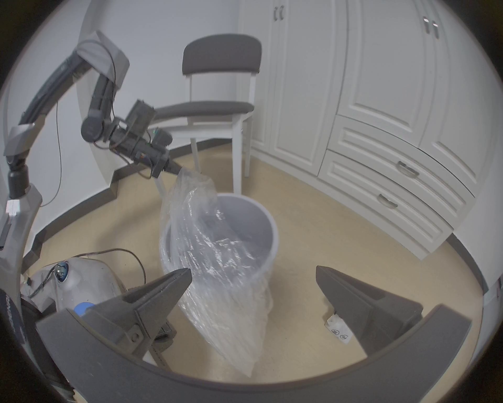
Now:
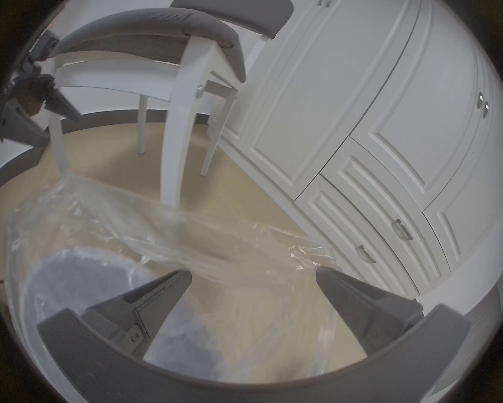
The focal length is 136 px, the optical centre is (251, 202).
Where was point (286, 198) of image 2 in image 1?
[311, 176]
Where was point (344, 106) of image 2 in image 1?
[325, 94]
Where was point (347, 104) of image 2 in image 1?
[326, 92]
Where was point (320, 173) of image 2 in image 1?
[327, 148]
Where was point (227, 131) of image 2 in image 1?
[254, 142]
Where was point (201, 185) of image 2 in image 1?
[247, 183]
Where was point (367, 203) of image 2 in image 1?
[369, 157]
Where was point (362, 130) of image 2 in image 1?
[343, 106]
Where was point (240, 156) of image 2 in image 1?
[269, 157]
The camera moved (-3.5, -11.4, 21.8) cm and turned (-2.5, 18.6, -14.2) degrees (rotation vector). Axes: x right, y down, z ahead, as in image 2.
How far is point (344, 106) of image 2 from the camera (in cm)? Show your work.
Match in image 1: (325, 94)
Lens distortion: too large to triangulate
Depth ≈ 36.9 cm
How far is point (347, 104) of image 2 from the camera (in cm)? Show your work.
Match in image 1: (326, 92)
Lens distortion: too large to triangulate
Depth ≈ 35.9 cm
